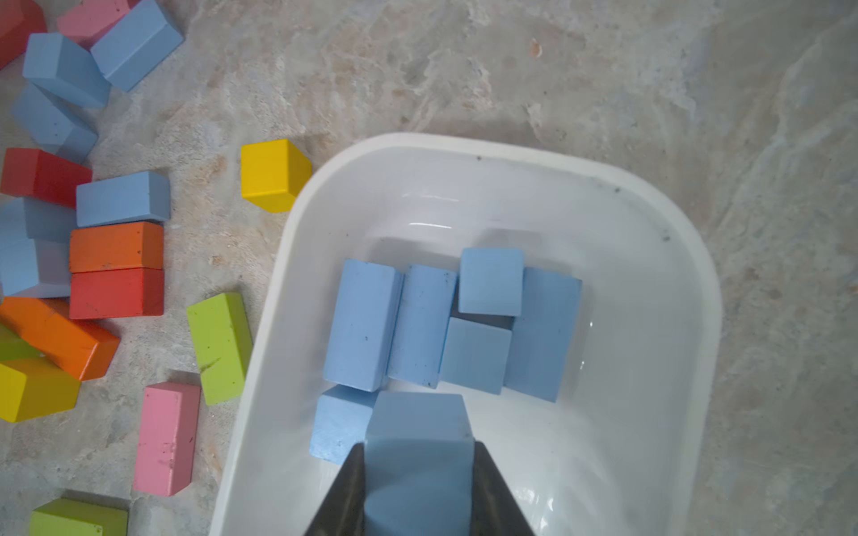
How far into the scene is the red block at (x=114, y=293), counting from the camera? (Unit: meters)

Approximately 0.205 m.

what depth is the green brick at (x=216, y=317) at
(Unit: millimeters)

192 mm from the camera.

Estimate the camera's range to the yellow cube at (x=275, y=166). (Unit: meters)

Approximately 0.176 m.

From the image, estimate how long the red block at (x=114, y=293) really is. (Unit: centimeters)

Probably 6.3 cm.

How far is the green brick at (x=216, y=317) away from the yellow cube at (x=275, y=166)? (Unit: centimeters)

About 9.7 cm, straight-line.

